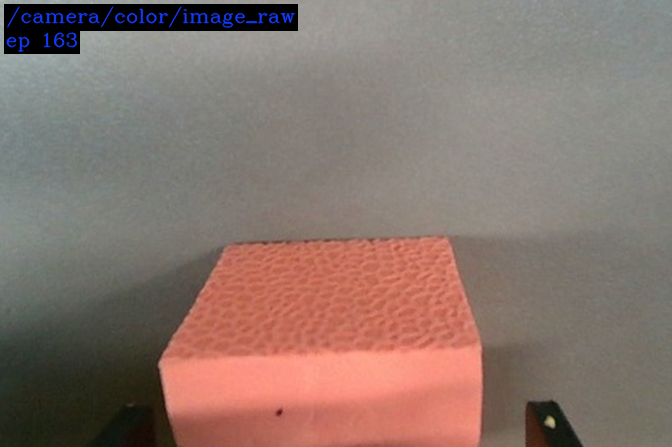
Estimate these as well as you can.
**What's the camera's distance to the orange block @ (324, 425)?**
11.6 centimetres

